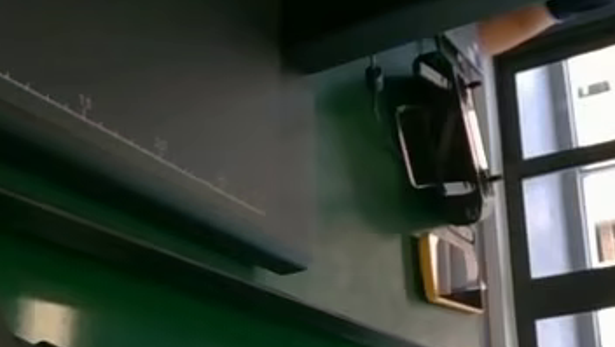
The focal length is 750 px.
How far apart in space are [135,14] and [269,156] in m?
0.124

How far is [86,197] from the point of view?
0.409m

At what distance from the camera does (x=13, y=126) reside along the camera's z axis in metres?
0.355

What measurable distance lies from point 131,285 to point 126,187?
95 millimetres

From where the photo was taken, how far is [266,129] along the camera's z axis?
513mm

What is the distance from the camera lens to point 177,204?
43.1 cm

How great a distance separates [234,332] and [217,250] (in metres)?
0.092

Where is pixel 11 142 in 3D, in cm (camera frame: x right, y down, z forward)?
(-12.7, -1.2, 36.1)

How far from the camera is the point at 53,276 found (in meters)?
0.430

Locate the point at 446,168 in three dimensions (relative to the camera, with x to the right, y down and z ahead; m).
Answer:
(0.145, -0.006, 0.778)

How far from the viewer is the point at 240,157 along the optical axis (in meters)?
0.481

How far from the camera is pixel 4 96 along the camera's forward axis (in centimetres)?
35.0

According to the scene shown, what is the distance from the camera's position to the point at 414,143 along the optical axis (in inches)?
30.83

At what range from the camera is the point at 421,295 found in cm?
74.3

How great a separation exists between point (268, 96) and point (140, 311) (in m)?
0.162

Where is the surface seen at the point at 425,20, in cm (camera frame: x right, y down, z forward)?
(8.0, -10.2, 51.2)

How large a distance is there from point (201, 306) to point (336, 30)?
209 millimetres
